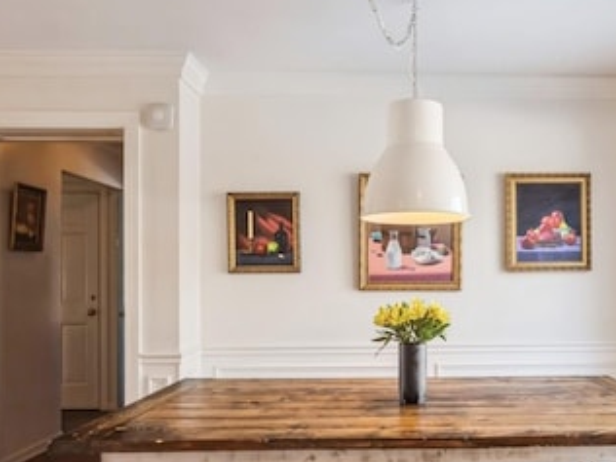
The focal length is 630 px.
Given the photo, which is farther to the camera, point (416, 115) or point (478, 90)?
point (478, 90)

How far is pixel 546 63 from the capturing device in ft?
11.0

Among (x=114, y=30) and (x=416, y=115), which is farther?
(x=114, y=30)

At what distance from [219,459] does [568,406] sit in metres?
1.25

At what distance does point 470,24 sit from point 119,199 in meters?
4.12

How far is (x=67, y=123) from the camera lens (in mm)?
3620

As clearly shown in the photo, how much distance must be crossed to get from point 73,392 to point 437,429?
189 inches

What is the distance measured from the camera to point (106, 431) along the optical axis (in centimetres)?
209

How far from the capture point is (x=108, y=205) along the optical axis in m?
6.09

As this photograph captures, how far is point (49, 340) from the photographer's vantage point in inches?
191

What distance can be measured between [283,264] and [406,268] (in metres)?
0.72

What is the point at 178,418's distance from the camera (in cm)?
226

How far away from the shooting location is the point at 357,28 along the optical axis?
301cm

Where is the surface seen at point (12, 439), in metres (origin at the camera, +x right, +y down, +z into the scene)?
(-1.89, 1.37, 4.40)

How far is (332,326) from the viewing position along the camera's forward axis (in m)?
3.69

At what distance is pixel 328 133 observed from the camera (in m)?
3.75

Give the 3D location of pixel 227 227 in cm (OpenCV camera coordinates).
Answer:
(-45, -2, 380)

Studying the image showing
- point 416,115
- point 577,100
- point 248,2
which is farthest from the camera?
point 577,100

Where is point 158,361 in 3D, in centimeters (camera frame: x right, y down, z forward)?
(-77, 70, 346)

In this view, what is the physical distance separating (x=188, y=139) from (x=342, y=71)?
947 mm

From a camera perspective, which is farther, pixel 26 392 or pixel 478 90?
pixel 26 392

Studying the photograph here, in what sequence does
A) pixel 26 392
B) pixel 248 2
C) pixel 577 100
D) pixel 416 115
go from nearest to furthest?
1. pixel 416 115
2. pixel 248 2
3. pixel 577 100
4. pixel 26 392

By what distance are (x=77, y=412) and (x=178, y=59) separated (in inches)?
146
